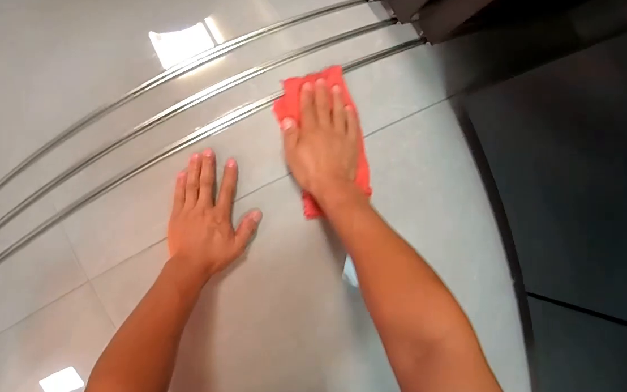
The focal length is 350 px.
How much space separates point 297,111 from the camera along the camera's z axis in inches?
20.20

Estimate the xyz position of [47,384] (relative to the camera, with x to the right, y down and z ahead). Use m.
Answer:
(-0.479, 0.341, 0.424)

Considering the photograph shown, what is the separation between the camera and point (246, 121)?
1.668ft

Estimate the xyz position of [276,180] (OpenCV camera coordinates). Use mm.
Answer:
(-55, -24, 520)

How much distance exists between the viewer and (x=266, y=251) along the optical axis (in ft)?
1.68

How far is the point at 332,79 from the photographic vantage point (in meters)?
0.53

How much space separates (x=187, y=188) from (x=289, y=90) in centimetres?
21.3

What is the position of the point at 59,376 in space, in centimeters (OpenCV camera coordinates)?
(-44.8, 32.0, 43.3)

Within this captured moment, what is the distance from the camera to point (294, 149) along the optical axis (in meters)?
0.50

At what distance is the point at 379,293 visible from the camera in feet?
1.14

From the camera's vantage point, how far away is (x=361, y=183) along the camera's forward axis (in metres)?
0.53

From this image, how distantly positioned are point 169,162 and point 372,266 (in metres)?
0.33

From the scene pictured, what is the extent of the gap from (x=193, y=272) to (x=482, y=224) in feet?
1.60

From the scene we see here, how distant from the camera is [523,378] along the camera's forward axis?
597 mm

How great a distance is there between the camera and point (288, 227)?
0.52 metres
